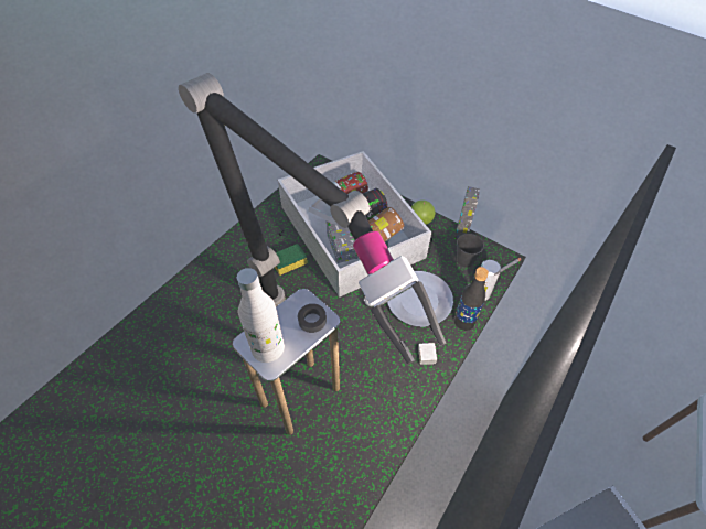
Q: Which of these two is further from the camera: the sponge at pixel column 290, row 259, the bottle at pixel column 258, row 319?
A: the sponge
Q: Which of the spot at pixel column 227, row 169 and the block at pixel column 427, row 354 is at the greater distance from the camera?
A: the block at pixel column 427, row 354
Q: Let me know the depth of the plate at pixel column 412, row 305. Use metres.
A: 1.356 meters
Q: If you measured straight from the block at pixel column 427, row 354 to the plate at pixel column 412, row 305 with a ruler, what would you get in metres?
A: 0.167 meters
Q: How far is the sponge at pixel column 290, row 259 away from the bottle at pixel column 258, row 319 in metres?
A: 0.633 meters
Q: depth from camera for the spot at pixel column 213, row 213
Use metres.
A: 2.812 meters
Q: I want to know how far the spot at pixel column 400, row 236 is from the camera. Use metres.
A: 1.515 meters
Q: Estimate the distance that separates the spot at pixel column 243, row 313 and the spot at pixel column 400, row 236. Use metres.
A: 0.811 meters
